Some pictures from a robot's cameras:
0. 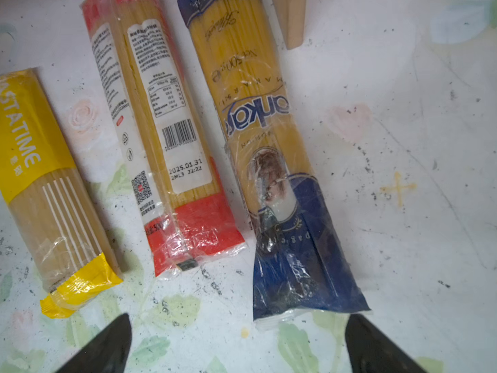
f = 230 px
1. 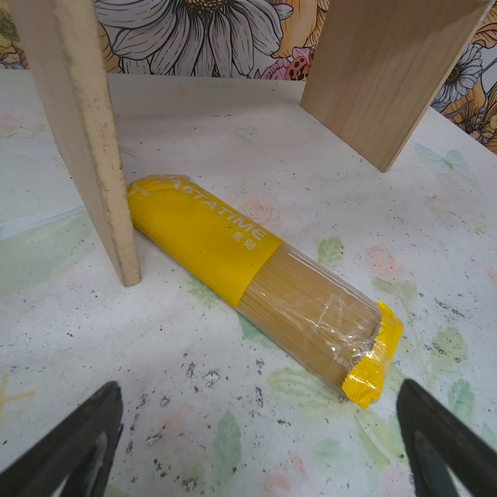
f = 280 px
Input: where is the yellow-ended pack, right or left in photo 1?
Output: right
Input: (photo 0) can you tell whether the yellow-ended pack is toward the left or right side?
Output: left
